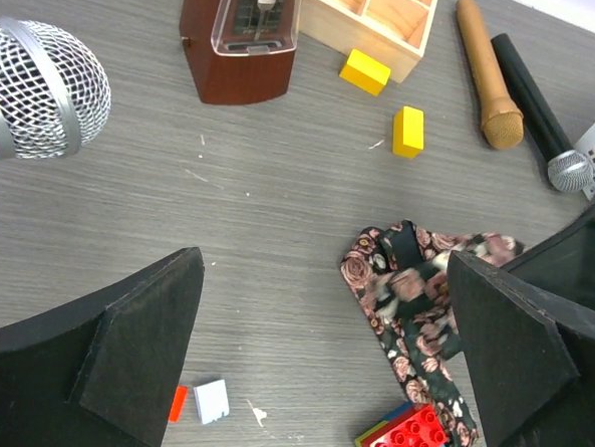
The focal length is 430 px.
Query: Along the approach direction, how far is the fabric near x=397, y=258 past the fingertips?
Options: 771 mm | 144 mm | 252 mm | 441 mm
Result: 144 mm
Query: From the wrist camera, does the red microphone near x=10, y=97 show up left or right of the gripper?
Options: right | left
Result: left
Query: Is the red microphone near x=10, y=97 beyond where the jaws end up after a 20 mm advance along their pointing direction?
Options: No | Yes
Result: Yes
Query: Is the fabric near x=397, y=258 leftward or rightward of the gripper?
Options: left | right
Result: right
